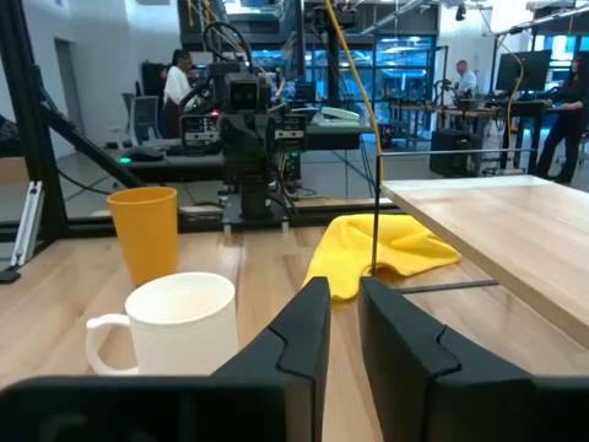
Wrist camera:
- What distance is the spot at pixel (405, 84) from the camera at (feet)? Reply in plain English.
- The spot at pixel (405, 84) has a depth from the camera of 15.6 feet.
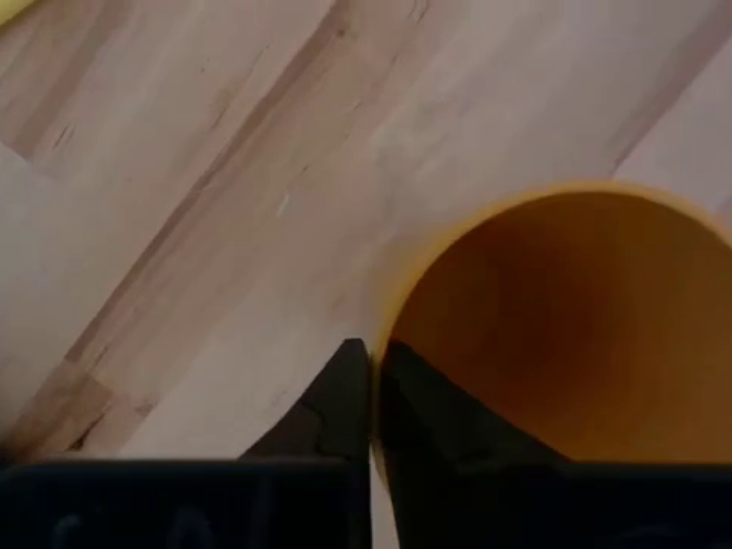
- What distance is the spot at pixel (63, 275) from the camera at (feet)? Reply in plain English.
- The spot at pixel (63, 275) has a depth from the camera of 0.7 feet.
